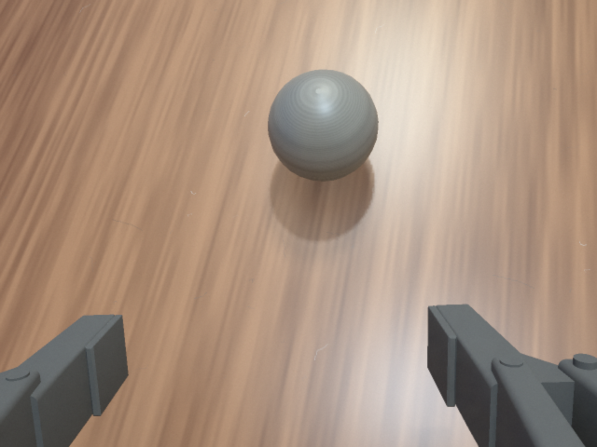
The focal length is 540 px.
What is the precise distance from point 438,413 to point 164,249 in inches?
4.75

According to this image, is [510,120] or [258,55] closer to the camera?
[510,120]

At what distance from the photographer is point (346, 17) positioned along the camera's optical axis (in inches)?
10.25

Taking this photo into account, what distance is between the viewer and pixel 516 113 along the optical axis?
0.746 ft

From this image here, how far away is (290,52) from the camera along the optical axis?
25.5 centimetres

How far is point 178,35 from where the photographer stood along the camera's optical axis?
0.877 ft

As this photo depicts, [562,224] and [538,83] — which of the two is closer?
[562,224]

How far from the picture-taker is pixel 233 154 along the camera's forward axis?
0.769 feet

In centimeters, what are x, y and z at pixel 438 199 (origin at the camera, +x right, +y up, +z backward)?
(5.6, 0.9, -21.5)

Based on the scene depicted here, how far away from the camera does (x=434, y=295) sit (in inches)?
7.82

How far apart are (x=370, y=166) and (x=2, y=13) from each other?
0.714ft

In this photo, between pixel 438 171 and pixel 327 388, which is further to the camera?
pixel 438 171

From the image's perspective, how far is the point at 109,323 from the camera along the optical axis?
0.485ft

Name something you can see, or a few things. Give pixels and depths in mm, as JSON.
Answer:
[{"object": "ball", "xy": [323, 125], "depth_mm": 188}]

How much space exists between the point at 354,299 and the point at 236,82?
117 mm

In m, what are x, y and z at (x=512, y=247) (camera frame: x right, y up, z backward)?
(0.081, -0.009, -0.203)

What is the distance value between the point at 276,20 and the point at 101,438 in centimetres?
20.0

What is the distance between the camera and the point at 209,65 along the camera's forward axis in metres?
0.257
